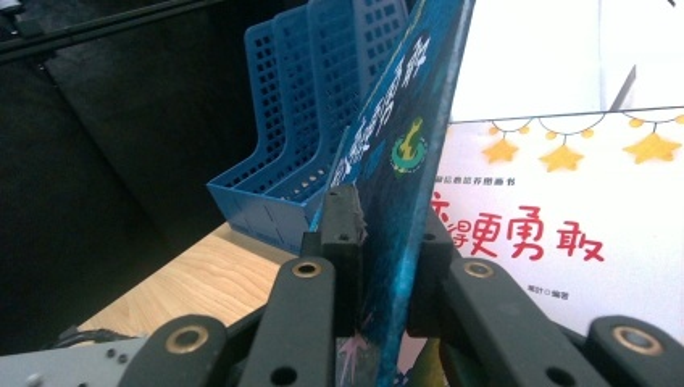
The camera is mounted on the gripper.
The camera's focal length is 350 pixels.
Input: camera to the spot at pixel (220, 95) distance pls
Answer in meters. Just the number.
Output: 1.299
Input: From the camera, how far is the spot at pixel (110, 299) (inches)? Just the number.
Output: 44.5
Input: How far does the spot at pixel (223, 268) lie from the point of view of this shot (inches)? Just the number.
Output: 19.4
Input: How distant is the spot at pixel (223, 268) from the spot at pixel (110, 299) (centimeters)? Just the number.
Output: 89.7
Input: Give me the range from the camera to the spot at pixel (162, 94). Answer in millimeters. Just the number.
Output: 1173
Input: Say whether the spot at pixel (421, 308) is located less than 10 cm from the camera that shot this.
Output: Yes.
